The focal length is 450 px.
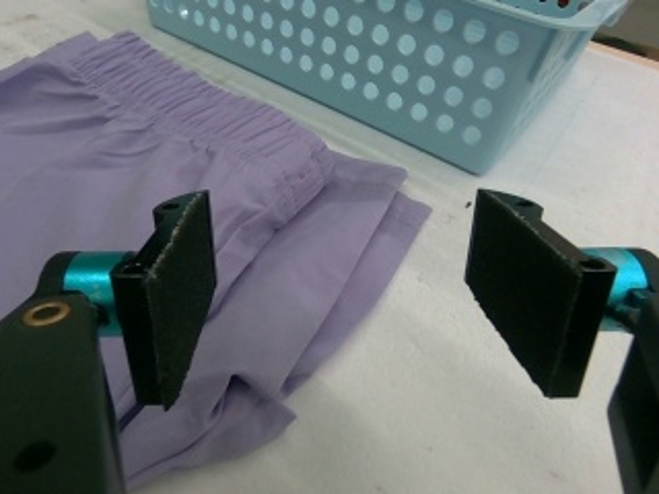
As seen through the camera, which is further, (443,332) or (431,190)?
(431,190)

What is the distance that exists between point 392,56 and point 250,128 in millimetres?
84

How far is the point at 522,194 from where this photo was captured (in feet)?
0.773

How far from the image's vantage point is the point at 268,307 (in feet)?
0.522

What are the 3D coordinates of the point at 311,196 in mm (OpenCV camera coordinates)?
(-8, -23, 201)

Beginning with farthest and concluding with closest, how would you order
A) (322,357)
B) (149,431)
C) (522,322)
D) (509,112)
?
(509,112) → (322,357) → (149,431) → (522,322)

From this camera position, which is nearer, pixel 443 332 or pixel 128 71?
pixel 443 332

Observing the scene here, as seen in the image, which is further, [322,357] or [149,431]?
[322,357]

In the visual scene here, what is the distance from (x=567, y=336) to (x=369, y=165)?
0.153 metres

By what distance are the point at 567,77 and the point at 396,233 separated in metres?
0.235

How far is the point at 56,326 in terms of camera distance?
66mm

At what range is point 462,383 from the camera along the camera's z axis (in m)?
0.157

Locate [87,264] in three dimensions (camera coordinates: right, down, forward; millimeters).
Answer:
(-45, 3, 81)

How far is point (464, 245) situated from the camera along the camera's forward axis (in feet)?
0.671

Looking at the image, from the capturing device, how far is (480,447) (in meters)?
0.143

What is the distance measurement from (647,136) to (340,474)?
289mm

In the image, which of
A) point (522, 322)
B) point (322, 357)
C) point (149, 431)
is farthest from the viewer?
point (322, 357)

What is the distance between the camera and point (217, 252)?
0.533 feet

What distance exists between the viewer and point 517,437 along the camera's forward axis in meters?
0.146

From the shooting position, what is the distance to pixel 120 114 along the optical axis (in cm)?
21.7

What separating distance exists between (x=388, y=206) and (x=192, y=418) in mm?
121

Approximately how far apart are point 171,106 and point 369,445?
0.179 m

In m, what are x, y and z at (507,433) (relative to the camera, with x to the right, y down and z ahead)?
(0.057, 0.060, 0.147)
